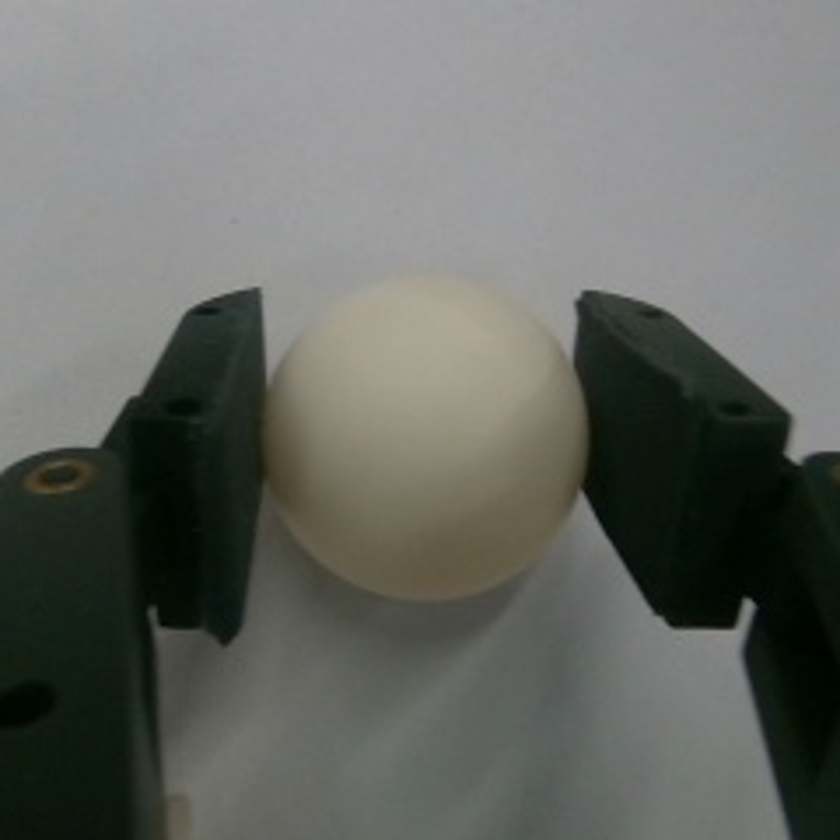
Q1. i need the depth for the white ball
(in cm)
A1. ~8.4 cm

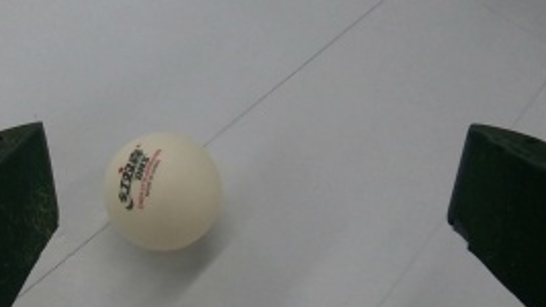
Q2. i need the depth for the white table tennis ball
(in cm)
A2. ~13.4 cm

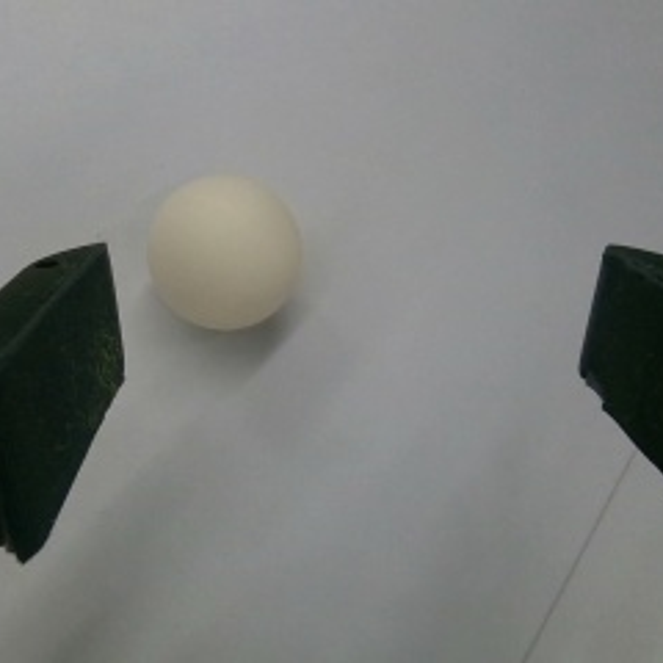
Q3. i need the depth for the white ball
(in cm)
A3. ~14.1 cm

